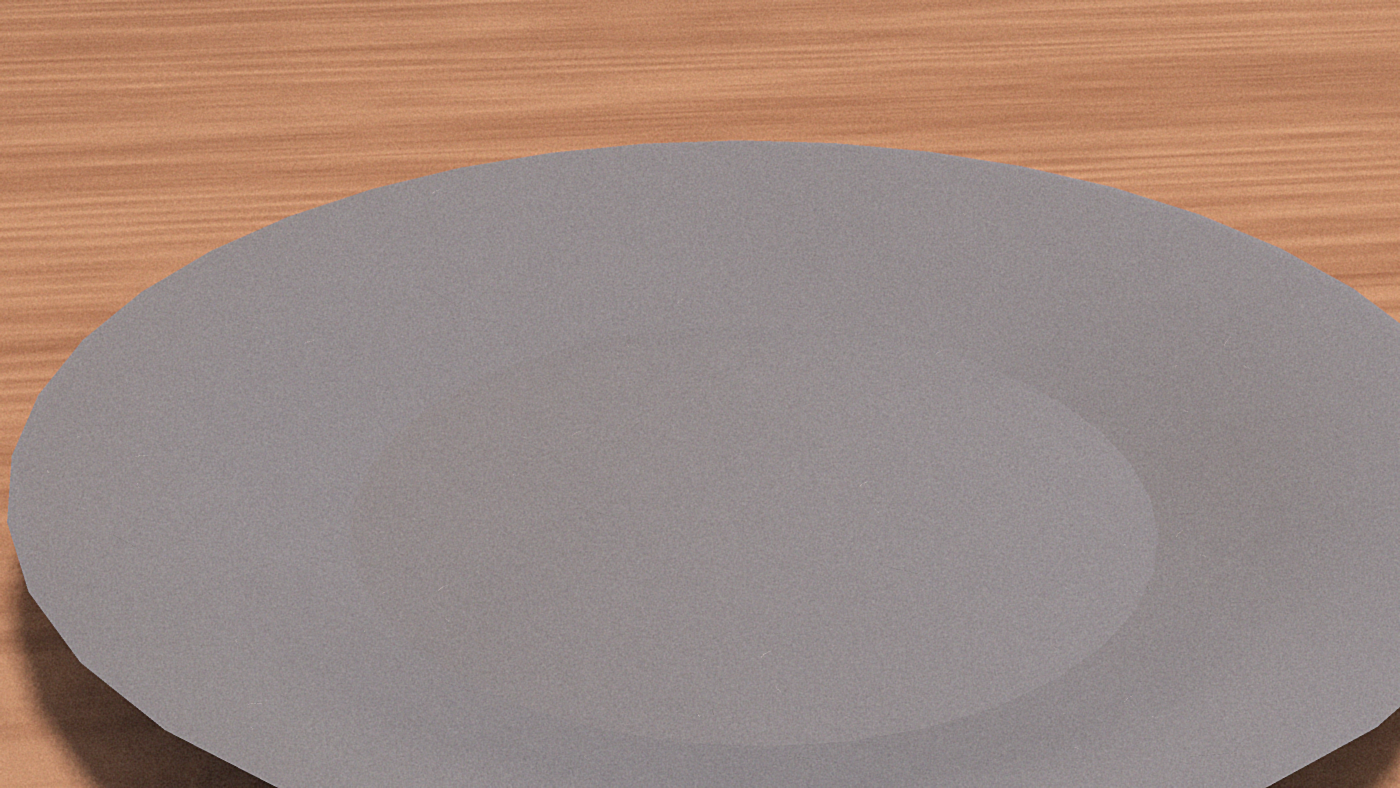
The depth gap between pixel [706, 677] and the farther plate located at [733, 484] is 5 cm.
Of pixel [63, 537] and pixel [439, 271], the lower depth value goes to pixel [63, 537].
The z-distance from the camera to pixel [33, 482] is 29 cm.
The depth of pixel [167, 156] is 47 cm.
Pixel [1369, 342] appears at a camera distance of 33 cm.
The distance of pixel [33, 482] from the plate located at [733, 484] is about 11 cm.
